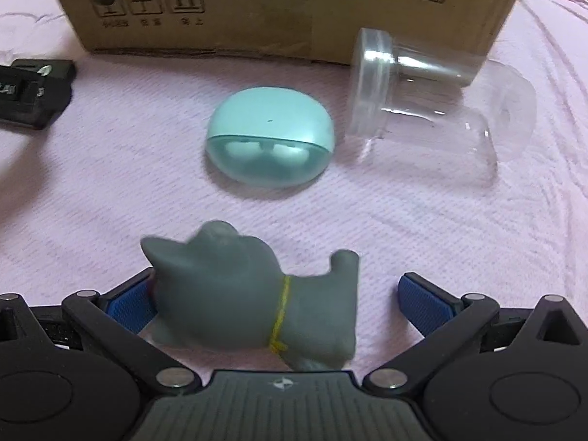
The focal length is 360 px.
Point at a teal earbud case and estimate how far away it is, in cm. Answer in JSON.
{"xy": [271, 136], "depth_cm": 15.7}
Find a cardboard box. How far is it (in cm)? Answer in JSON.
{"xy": [295, 8], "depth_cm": 16.2}
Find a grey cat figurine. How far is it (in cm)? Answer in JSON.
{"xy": [256, 298], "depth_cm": 10.7}
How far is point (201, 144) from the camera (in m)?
0.178
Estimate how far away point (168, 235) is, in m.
0.159
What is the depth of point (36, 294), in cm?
14.4
